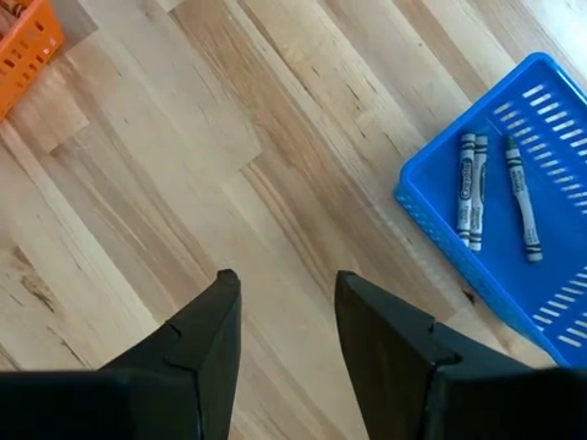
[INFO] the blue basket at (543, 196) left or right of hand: right
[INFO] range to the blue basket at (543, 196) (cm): 27.4
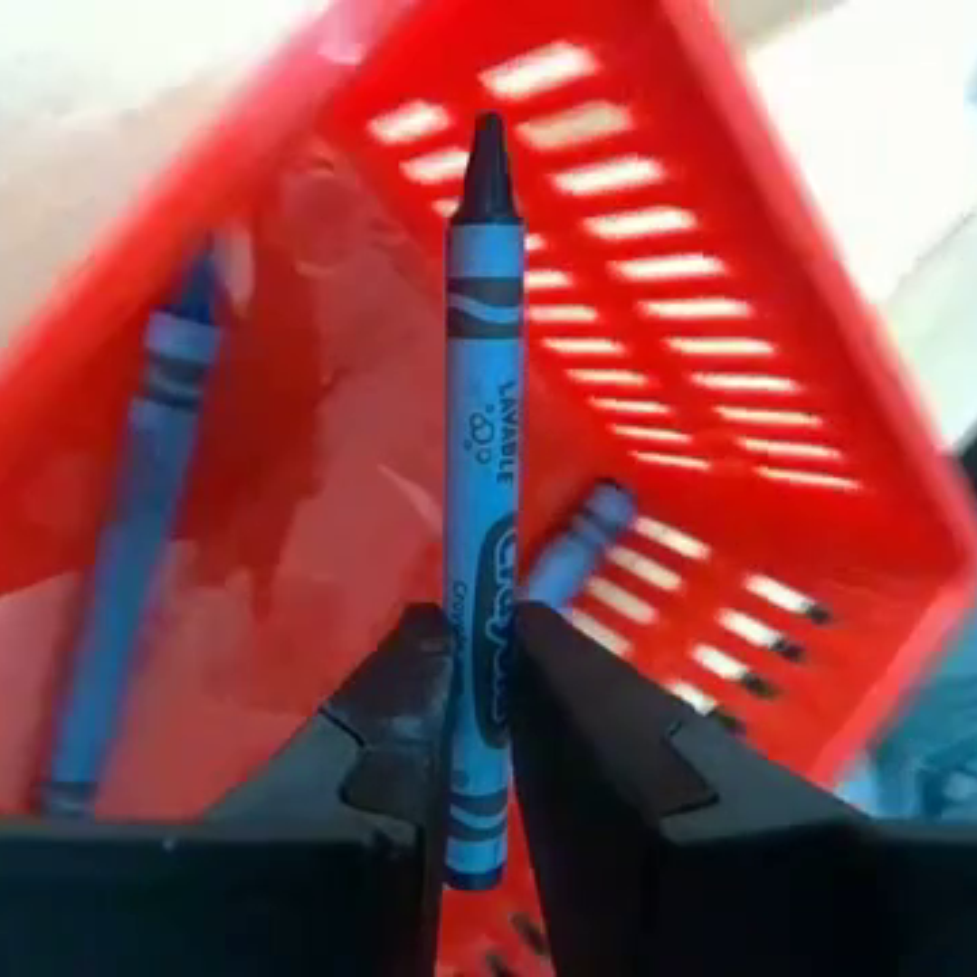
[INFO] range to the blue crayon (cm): 9.3
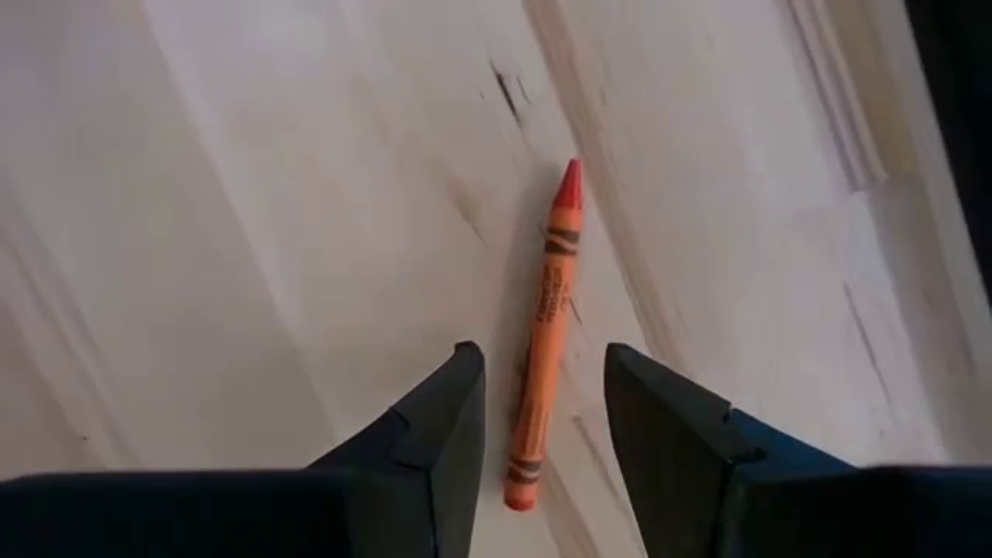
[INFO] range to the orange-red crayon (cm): 12.6
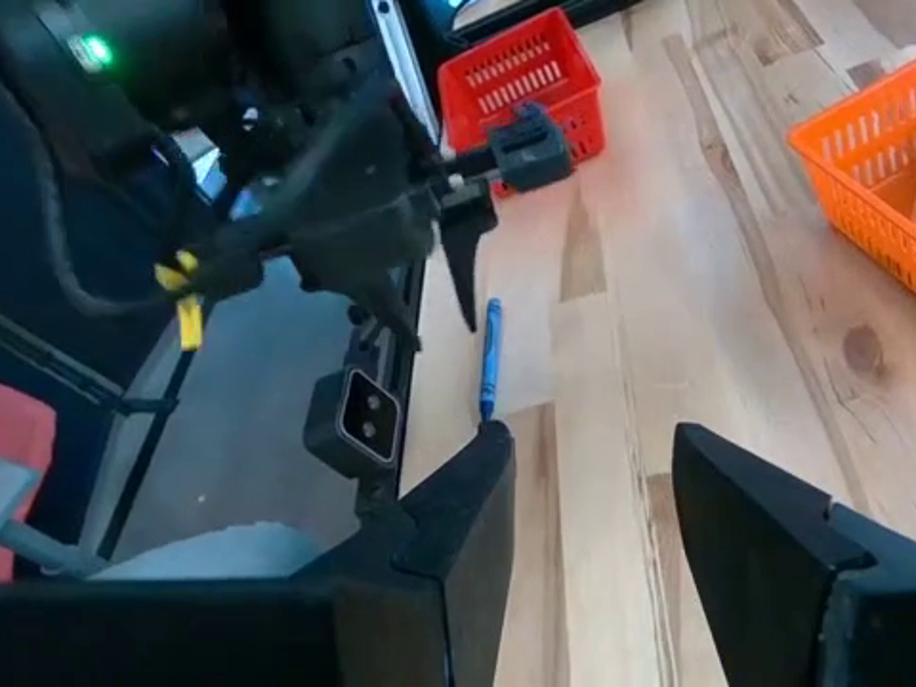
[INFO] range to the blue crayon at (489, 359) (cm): 37.0
